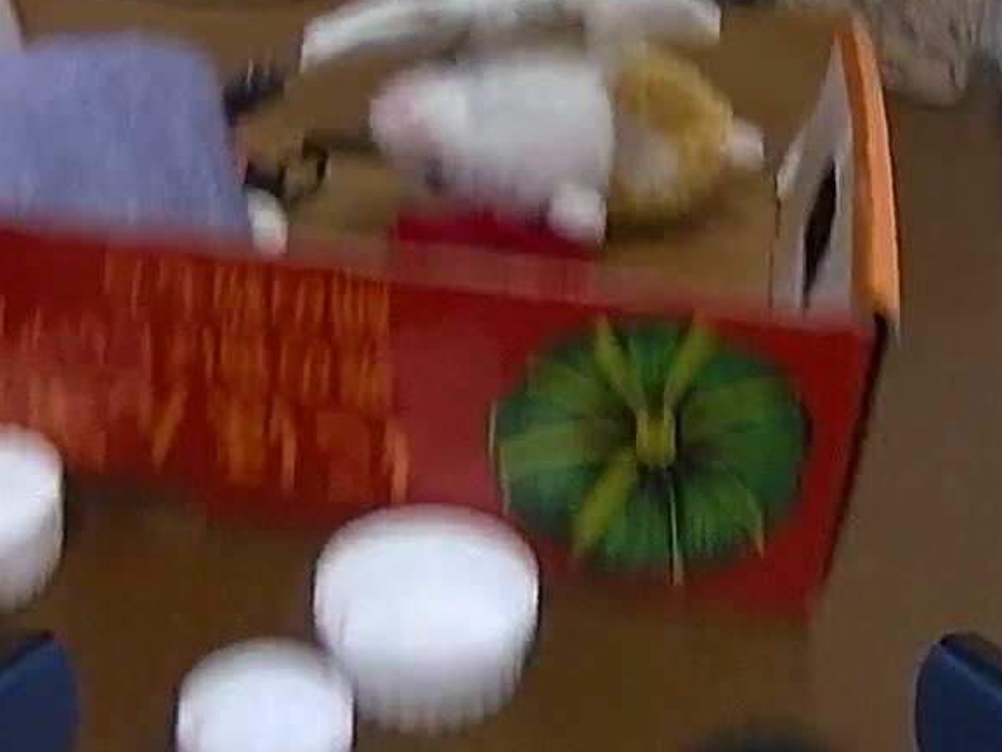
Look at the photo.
Sweeping your eyes across from the right edge, would the red cardboard box near <656, 406> be seen before or after the midpoint?
A: before
B: after
Answer: A
Would pulling the purple cloth near <68, 132> to the right bring it closer to the centre of the photo?
A: yes
B: no
Answer: A
